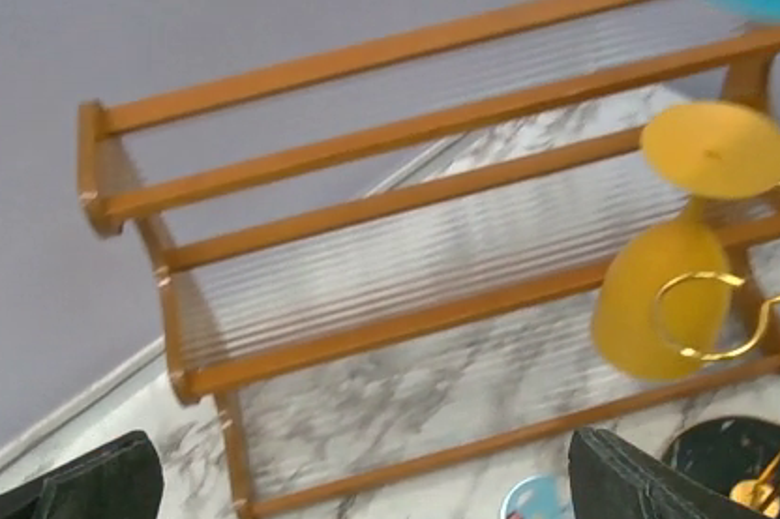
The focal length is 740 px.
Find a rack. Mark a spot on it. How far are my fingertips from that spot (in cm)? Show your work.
Where the fingertips would meet: at (363, 446), depth ≈ 14.9 cm
Rack: at (501, 237), depth ≈ 77.2 cm
Ahead = object depth - fingertip depth = 77.2 - 14.9 = 62.3 cm
Right of the fingertips ≈ 11.5 cm
Down from the fingertips ≈ -14.2 cm
Total distance = sqrt(ahead^2 + right^2 + down^2) = sqrt(62.3^2 + 11.5^2 + (-14.2)^2) = 64.9 cm
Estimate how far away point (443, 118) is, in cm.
44.2
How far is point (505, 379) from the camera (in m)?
0.674
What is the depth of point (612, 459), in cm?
12.3
